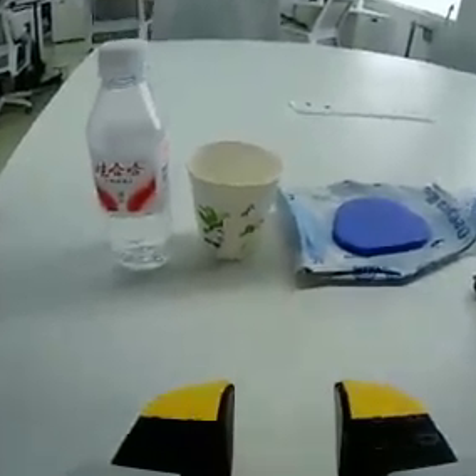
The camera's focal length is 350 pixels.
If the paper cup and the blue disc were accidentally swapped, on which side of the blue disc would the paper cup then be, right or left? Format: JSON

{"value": "right"}

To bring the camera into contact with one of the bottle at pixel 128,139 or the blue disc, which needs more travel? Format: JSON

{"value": "the blue disc"}

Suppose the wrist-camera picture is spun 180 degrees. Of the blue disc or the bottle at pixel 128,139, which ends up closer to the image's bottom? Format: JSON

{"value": "the bottle"}

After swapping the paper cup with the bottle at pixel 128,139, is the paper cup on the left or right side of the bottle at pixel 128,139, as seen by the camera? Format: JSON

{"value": "left"}

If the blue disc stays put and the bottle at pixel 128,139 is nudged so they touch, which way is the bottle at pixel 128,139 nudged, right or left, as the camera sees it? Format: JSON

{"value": "right"}

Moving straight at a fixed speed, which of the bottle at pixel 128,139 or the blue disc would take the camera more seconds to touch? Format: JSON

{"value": "the blue disc"}

